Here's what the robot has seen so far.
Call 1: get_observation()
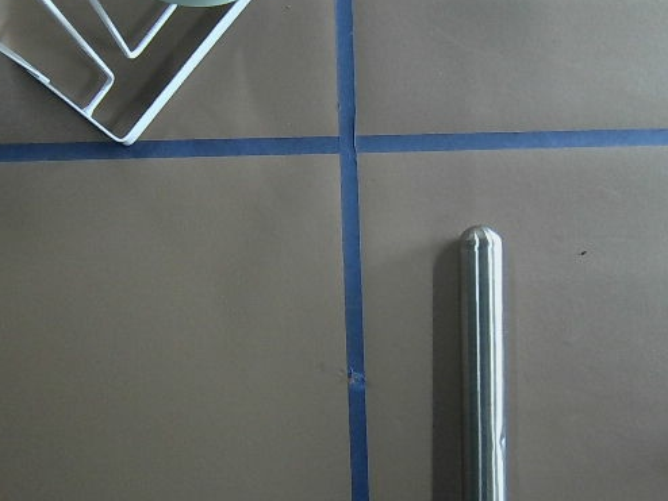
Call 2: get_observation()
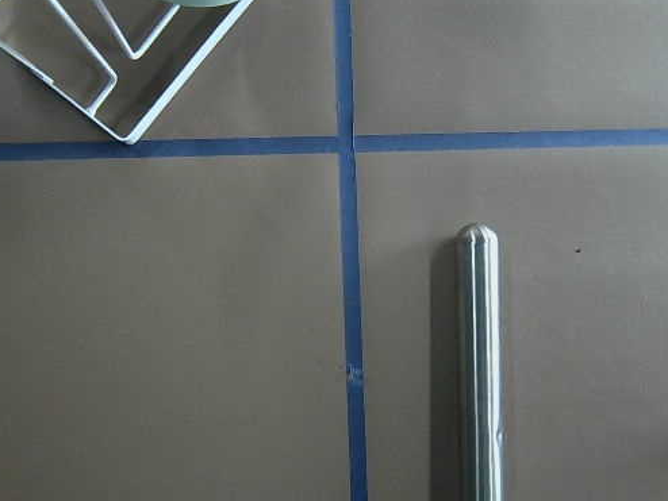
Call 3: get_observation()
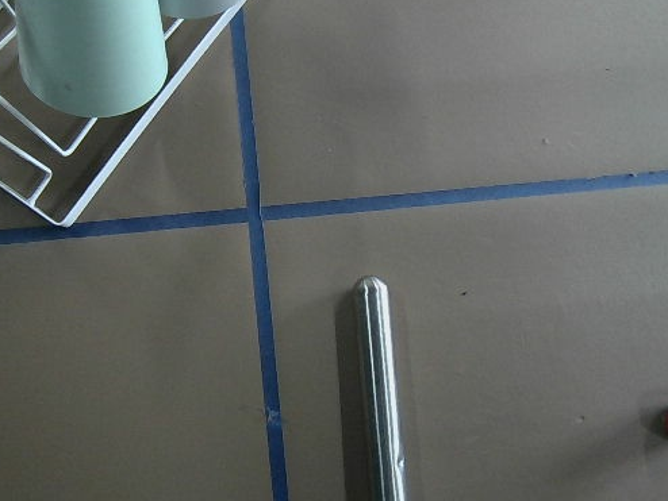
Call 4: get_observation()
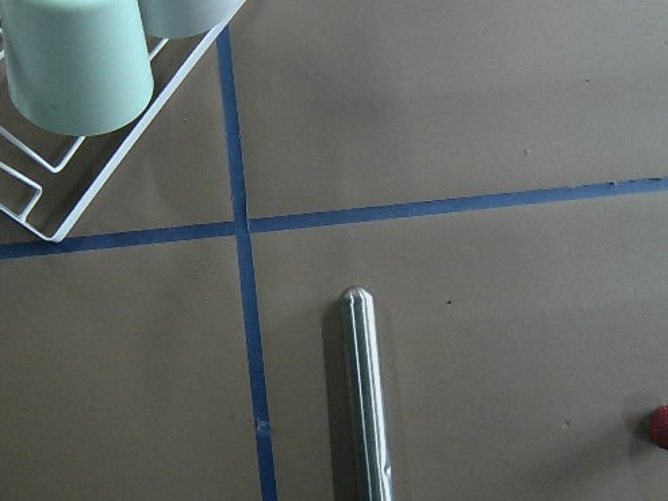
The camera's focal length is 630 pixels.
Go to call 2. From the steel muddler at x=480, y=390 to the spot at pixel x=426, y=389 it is 1.2 in.
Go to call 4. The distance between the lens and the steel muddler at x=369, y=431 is 15.9 in.
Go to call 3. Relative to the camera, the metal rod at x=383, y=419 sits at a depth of 15.7 in.
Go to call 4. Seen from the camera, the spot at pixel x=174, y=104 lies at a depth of 17.0 in.
